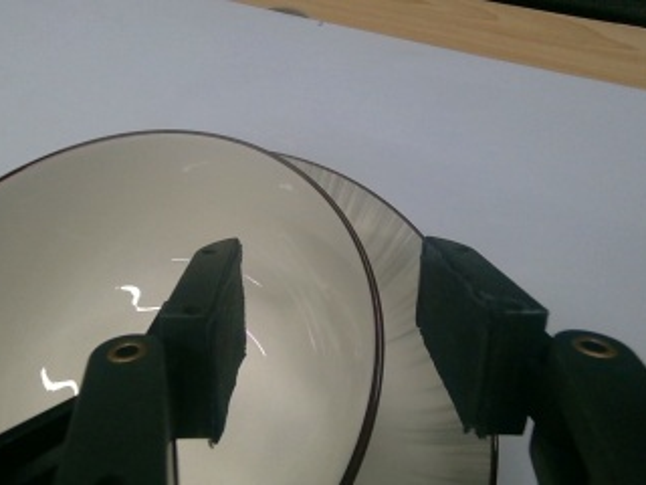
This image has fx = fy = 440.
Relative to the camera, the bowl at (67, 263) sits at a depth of 13 cm.
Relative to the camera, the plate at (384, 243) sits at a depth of 16 cm.
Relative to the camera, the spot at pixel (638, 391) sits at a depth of 6 cm.
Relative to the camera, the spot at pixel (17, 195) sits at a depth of 11 cm.
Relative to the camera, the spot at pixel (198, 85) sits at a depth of 25 cm.
